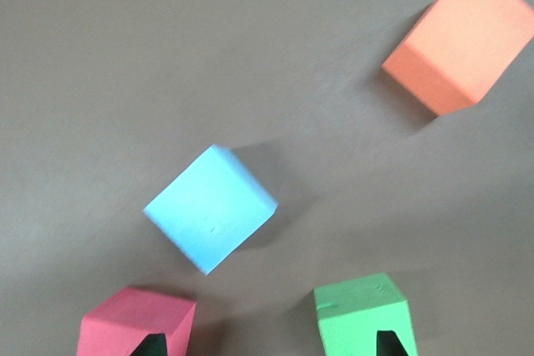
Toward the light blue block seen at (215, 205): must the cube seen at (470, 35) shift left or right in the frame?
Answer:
Left
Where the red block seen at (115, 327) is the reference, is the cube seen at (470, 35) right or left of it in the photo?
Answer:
Right
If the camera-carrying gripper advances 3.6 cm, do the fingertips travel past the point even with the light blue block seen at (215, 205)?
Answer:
No
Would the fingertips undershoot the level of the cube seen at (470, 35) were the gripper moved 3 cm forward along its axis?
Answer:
Yes
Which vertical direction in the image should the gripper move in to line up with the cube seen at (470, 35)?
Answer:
Up
